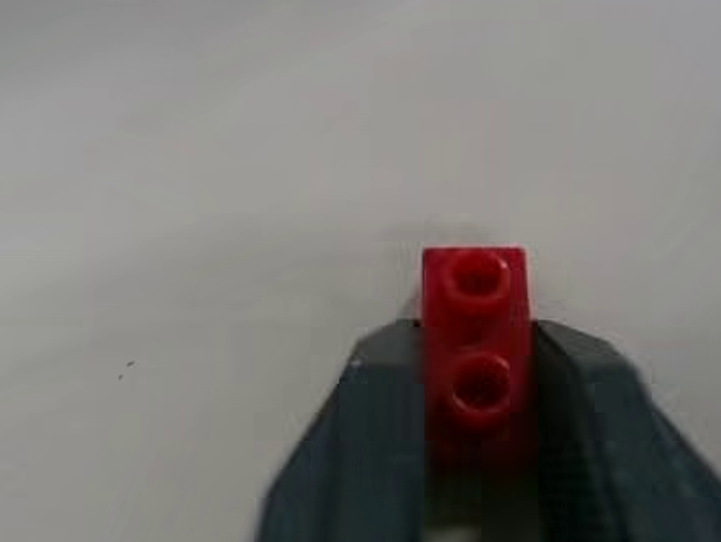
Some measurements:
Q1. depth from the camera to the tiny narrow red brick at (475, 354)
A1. 8.8 centimetres.

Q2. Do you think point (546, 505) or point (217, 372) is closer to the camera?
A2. Point (546, 505).

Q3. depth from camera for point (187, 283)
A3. 11.6 centimetres.

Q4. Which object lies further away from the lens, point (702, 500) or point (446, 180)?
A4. Point (446, 180).

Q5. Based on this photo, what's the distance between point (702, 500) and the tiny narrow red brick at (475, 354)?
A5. 3.3 centimetres.

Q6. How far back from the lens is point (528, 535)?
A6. 8.6 centimetres.

